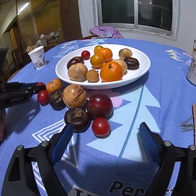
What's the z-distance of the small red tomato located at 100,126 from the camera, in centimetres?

approx. 12.6 centimetres

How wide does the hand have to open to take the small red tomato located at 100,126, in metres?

approx. 0.025 metres

